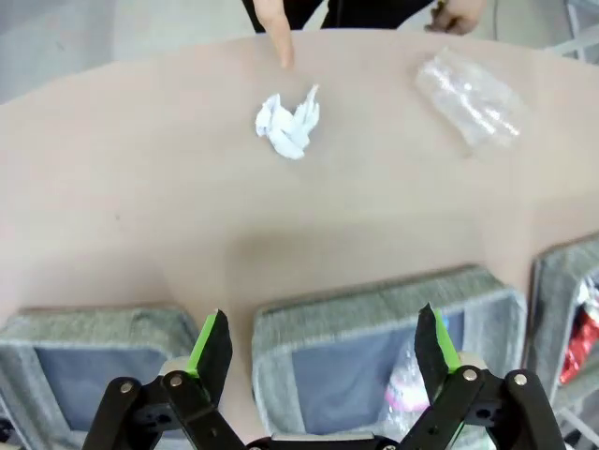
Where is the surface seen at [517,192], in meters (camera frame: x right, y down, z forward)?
(0.266, -0.047, 0.365)

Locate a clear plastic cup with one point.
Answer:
[470,98]

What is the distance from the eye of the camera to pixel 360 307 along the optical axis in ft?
1.053

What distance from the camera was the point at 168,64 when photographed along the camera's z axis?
0.309 metres

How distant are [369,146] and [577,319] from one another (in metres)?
0.383

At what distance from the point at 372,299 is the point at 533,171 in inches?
10.65

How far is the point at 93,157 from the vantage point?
1.038ft

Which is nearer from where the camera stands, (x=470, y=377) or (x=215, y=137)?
(x=470, y=377)

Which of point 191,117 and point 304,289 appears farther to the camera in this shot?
point 304,289

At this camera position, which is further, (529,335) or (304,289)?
(529,335)

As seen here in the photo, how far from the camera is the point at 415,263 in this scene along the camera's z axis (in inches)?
14.37

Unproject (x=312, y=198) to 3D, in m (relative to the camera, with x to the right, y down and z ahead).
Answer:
(0.009, -0.032, 0.344)

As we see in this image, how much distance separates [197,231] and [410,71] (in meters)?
0.285

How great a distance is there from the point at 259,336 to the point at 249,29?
44.17 inches

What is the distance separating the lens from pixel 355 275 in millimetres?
361

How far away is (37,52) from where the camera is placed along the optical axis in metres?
0.978

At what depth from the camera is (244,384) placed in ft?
1.214

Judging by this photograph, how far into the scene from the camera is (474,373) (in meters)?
0.089
